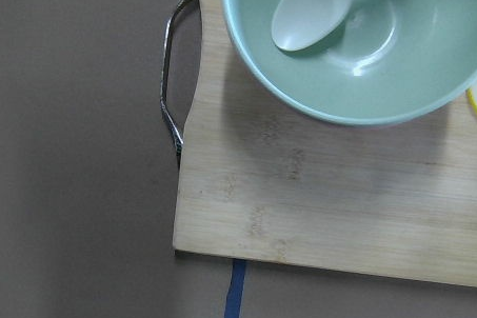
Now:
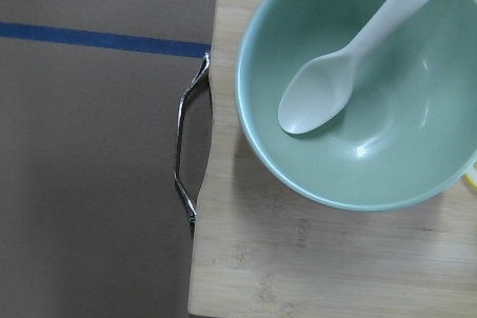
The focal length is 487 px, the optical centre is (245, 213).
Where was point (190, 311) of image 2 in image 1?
[174, 245]
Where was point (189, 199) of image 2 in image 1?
[175, 126]
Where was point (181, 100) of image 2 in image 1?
[169, 19]
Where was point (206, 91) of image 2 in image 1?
[196, 10]
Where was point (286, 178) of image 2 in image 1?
[276, 88]
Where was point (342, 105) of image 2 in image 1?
[341, 18]
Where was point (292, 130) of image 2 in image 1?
[286, 46]
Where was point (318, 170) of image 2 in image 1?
[313, 89]
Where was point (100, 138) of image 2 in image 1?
[82, 60]
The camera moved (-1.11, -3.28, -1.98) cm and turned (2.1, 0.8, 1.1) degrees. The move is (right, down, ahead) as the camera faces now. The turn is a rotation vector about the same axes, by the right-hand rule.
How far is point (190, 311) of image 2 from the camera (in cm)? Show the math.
Same point in image 1: (174, 245)
Lens distortion: small
Without the rotation = (174, 245) rotated by (-2.1, -0.8, -1.1) degrees = (168, 264)
Shift in y = 264 − 311 = -47 px
Pixels from centre = 264 − 213 = 51 px
Depth = (focal length × move down − pixels from centre × move ahead) ÷ shift = (487 × (-3.28) − 51 × (-1.98)) ÷ (-47) = (-1597.36 − (-100.98)) ÷ (-47) = -1496.38 ÷ (-47) = 31.8 cm
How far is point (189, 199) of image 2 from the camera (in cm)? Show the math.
Same point in image 1: (175, 126)
Lens distortion: small
Without the rotation = (175, 126) rotated by (-2.1, -0.8, -1.1) degrees = (167, 146)
Shift in y = 146 − 199 = -53 px
Pixels from centre = 146 − 213 = -67 px
Depth = (focal length × move down − pixels from centre × move ahead) ÷ shift = (487 × (-3.28) − (-67) × (-1.98)) ÷ (-53) = (-1597.36 − 132.66) ÷ (-53) = -1730.02 ÷ (-53) = 32.6 cm
